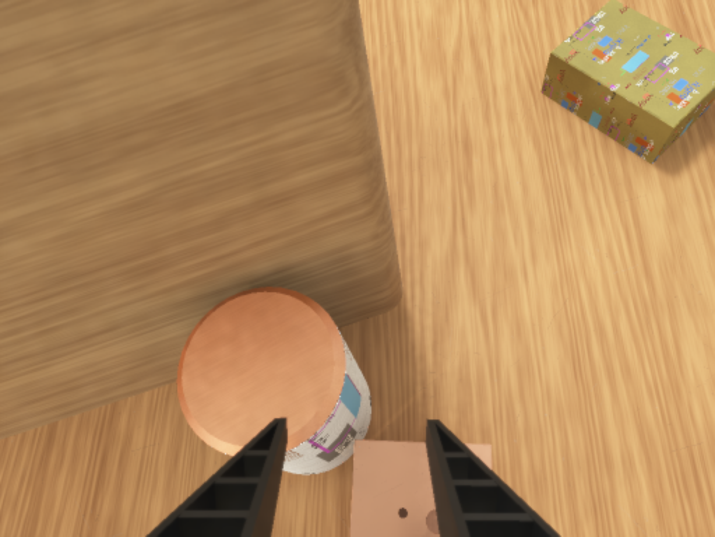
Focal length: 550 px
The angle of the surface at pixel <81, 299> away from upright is 0°.
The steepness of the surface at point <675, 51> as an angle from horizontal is 0°.
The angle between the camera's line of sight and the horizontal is 65°.
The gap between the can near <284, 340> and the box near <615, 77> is 0.23 metres.
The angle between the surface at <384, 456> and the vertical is 90°.
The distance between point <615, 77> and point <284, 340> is 0.27 metres.
